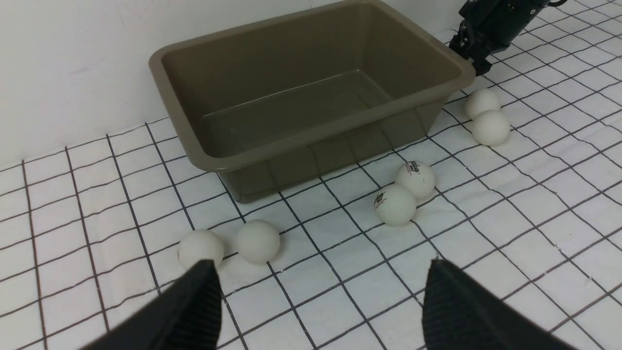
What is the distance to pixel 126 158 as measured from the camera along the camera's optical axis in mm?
508

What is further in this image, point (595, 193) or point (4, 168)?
point (4, 168)

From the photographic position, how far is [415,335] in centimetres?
35.2

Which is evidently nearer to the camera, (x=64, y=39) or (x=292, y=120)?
(x=64, y=39)

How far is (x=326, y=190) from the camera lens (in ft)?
1.52

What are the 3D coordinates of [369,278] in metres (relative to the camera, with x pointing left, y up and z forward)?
(-0.050, -0.087, 0.387)

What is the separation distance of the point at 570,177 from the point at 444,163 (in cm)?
12.8

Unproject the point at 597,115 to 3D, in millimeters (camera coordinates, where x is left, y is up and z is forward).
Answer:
(-344, 79, 533)

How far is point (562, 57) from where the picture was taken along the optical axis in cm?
62.5

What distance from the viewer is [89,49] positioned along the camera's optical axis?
46.5cm

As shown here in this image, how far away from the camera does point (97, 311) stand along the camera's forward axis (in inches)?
14.77

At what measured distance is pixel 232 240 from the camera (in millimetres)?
422

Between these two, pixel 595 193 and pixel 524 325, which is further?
pixel 595 193

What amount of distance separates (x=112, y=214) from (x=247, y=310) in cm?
18.6

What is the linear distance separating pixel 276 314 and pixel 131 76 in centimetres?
32.3

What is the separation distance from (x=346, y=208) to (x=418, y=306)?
121 millimetres

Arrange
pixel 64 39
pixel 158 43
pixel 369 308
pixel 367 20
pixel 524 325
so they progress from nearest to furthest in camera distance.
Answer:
pixel 524 325
pixel 369 308
pixel 64 39
pixel 158 43
pixel 367 20

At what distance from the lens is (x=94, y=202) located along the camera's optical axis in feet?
1.52

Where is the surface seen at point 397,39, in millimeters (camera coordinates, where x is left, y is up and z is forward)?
(-100, 168, 521)

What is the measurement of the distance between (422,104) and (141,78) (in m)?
0.32

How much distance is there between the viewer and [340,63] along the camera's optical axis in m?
0.59

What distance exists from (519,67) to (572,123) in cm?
12.5

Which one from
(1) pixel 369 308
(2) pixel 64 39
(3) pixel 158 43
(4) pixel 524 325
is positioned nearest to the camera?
(4) pixel 524 325
